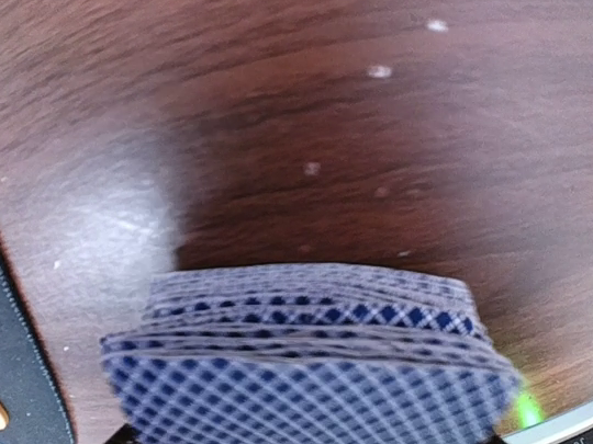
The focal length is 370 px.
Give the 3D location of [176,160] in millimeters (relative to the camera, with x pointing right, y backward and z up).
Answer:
(-20, -61, 10)

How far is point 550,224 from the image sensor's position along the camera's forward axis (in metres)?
0.067

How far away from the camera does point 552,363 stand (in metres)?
0.092

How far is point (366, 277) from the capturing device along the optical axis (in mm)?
63

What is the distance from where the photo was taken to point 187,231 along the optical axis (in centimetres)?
6.7

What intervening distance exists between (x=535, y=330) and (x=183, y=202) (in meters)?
0.092

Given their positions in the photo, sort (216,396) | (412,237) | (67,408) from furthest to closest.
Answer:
(67,408) → (412,237) → (216,396)

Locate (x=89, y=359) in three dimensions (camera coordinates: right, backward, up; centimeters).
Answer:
(-5.7, -8.8, -3.8)

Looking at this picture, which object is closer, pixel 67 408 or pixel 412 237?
pixel 412 237

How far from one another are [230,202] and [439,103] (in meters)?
0.039

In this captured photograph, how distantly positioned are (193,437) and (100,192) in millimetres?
47

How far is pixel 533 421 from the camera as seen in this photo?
11.2 centimetres

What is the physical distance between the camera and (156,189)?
0.063 metres

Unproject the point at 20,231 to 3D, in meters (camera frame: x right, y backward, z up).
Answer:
(-0.062, -0.068, -0.003)

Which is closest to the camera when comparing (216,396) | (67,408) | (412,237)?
(216,396)

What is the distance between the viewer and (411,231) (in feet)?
0.221

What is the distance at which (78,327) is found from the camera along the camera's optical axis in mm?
82

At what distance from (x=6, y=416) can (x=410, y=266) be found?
0.165 m

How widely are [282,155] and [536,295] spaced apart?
0.069 m

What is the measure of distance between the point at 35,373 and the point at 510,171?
137 mm

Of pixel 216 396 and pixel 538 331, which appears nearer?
pixel 216 396

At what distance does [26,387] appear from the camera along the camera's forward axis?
0.314ft

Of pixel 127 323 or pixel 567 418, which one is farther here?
pixel 567 418
